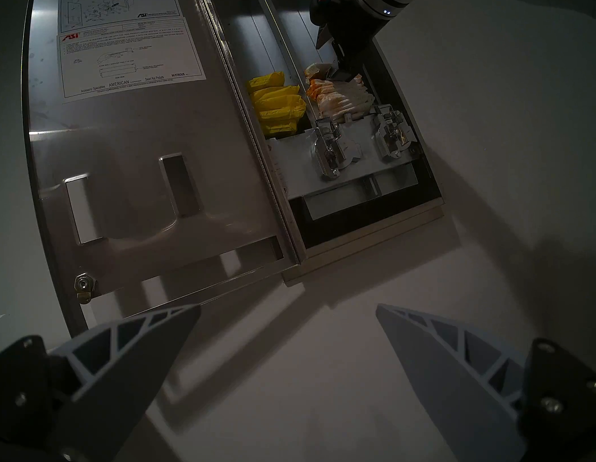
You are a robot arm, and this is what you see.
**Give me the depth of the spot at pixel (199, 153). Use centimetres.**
Estimated at 37.9 centimetres.

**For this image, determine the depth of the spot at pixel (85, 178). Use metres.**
Its depth is about 0.309 metres.

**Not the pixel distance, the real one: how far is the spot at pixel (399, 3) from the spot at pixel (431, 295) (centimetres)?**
I'd say 46.7 centimetres.

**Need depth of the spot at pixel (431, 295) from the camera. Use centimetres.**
50.4 centimetres, roughly.

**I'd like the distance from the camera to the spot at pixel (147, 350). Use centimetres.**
7.7 centimetres from the camera.

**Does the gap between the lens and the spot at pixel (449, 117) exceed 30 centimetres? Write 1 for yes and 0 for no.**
1

